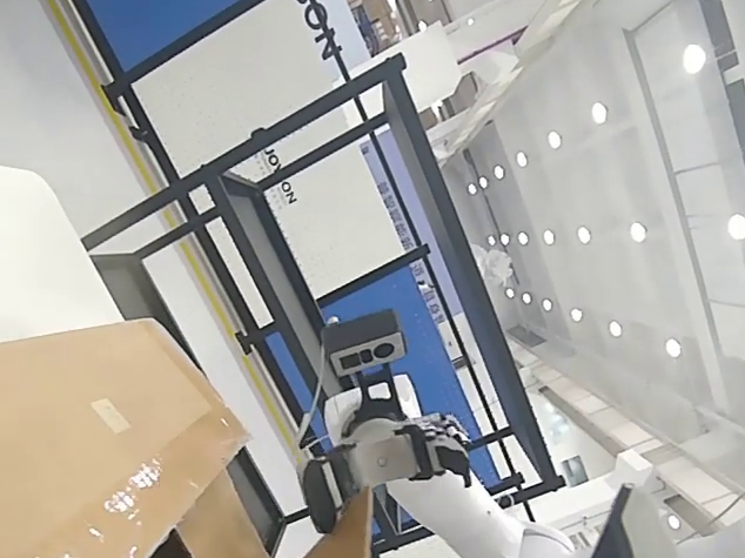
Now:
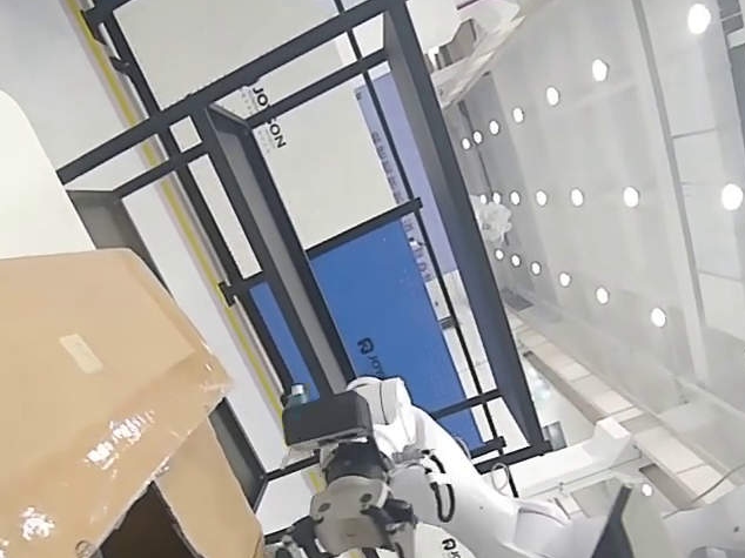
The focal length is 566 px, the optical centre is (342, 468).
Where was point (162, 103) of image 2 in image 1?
[180, 171]
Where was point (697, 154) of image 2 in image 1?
[701, 187]
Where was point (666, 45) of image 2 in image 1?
[663, 85]
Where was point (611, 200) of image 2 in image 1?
[618, 236]
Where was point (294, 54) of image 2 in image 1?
[302, 122]
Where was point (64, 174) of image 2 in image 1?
[88, 241]
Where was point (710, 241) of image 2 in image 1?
[720, 271]
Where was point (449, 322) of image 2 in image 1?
[461, 362]
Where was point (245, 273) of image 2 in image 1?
[259, 323]
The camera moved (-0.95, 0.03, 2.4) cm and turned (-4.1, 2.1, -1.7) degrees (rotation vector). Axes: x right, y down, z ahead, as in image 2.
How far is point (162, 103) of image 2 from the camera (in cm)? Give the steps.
In image 1: (180, 171)
Lens distortion: too large to triangulate
Depth ≈ 264.7 cm
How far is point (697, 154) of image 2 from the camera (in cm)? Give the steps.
In image 1: (701, 187)
Lens distortion: too large to triangulate
Depth ≈ 492.2 cm
